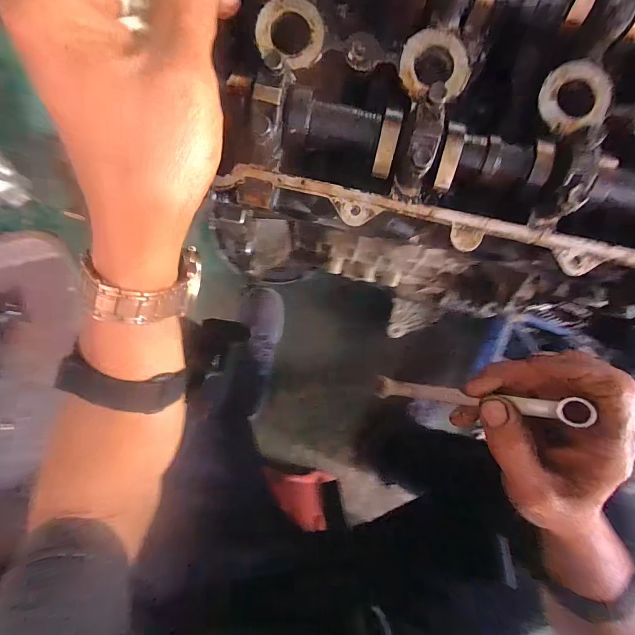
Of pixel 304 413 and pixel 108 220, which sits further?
pixel 304 413

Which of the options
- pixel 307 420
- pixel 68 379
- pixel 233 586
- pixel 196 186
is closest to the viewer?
pixel 196 186

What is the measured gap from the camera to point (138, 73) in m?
0.121

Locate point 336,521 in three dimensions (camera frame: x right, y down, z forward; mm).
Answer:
(26, 274, 475)

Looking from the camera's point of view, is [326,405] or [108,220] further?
[326,405]

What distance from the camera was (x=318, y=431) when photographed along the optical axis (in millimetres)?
776

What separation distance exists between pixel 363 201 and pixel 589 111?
0.145 metres

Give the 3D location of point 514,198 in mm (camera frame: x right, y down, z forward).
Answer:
(121, -74, 219)

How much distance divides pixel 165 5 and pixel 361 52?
0.408ft

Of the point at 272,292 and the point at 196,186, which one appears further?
the point at 272,292

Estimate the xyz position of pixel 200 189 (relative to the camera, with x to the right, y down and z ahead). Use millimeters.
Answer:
(-49, -54, 149)

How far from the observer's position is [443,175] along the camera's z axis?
20.2 centimetres

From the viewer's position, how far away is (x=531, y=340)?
2.403ft

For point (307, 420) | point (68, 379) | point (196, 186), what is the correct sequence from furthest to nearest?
1. point (307, 420)
2. point (68, 379)
3. point (196, 186)

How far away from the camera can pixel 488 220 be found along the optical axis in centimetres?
22.0

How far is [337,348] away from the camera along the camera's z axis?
0.828 metres

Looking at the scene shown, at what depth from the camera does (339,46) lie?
0.701 ft

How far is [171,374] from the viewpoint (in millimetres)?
218

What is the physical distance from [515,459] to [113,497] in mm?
254

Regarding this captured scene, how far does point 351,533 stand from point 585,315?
0.579 metres

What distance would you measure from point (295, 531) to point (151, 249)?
42.5 centimetres

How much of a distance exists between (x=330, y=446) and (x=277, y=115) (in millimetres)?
697

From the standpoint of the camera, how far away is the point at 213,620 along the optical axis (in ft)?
1.129
